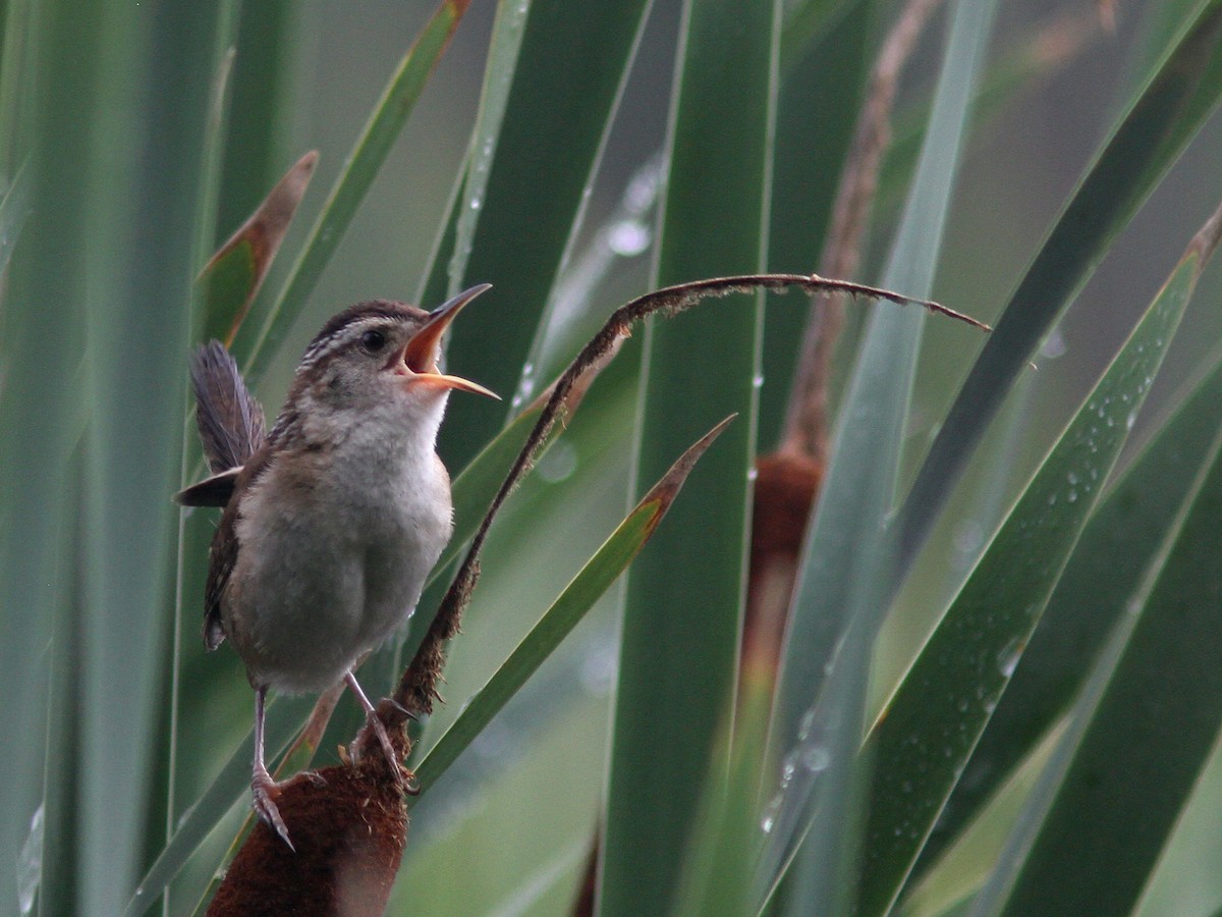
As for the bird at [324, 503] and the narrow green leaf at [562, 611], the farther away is the bird.
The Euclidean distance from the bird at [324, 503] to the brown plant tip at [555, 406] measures 13 cm.
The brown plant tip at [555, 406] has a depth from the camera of 29 cm.
